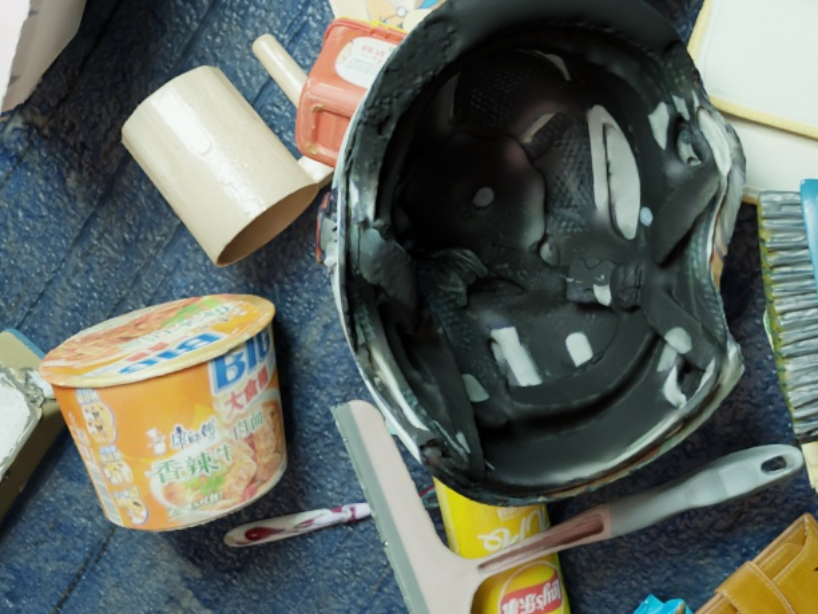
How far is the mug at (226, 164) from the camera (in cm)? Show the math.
Edges: (176, 76), (289, 226)
True size across the line of sight ~ 12.2 cm
Apparent size = sqrt((289 - 176)**2 + (226 - 76)**2) = 188 px
Focal length ~ 1230 px
Depth = focal length * true size / apparent size = 1230 * 12.2 / 188 = 79.8 cm
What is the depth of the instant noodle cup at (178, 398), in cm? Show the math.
Edges: (38, 371), (277, 371)
True size across the line of sight ~ 15.6 cm
Apparent size = 277 - 38 = 239 px
Depth = focal length * true size / apparent size = 1230 * 15.6 / 239 = 80.3 cm
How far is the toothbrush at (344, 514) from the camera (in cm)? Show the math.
Edges: (224, 540), (435, 496)
True size across the line of sight ~ 14.9 cm
Apparent size = sqrt((435 - 224)**2 + (540 - 496)**2) = 216 px
Depth = focal length * true size / apparent size = 1230 * 14.9 / 216 = 84.8 cm
